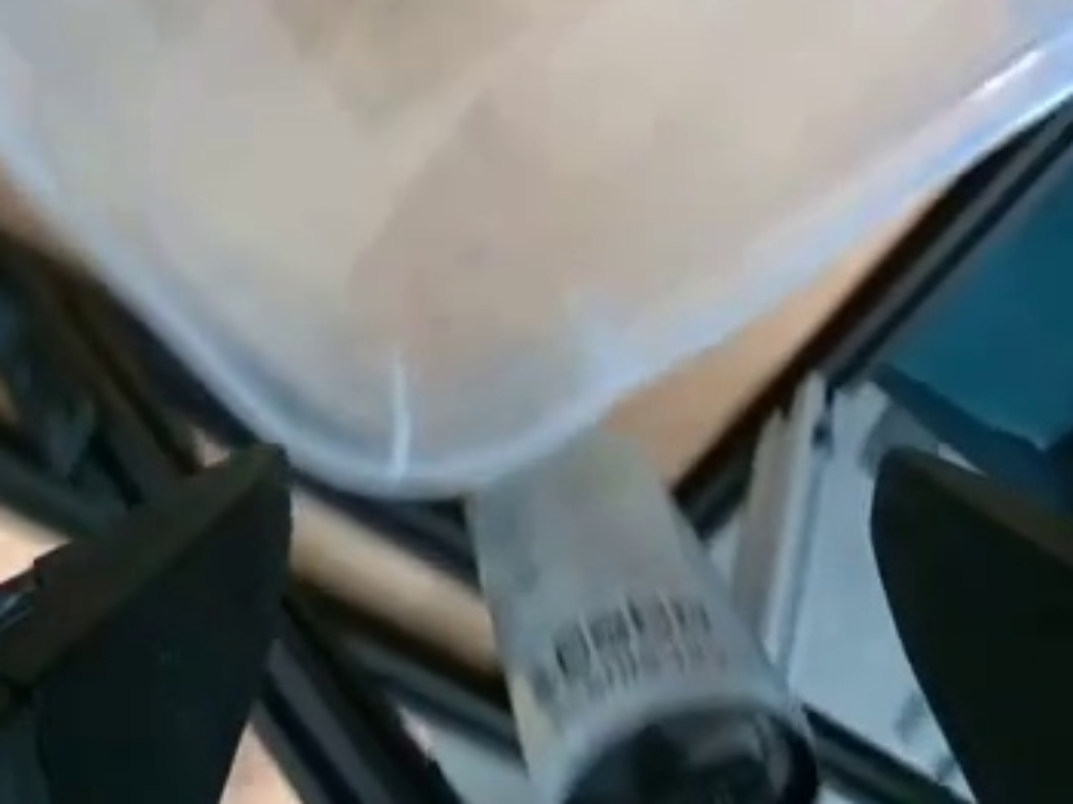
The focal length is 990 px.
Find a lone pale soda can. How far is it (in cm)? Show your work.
Location: (619, 631)
Edges: (511, 698), (743, 623)
Size in the image = sqrt((743 - 511)**2 + (698 - 623)**2) = 244 px
True size ~ 5.2 cm
Depth = focal length * true size / size in the image = 990 * 5.2 / 244 = 21.1 cm
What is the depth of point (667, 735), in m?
0.19
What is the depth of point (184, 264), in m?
0.30
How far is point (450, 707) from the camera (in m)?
0.35
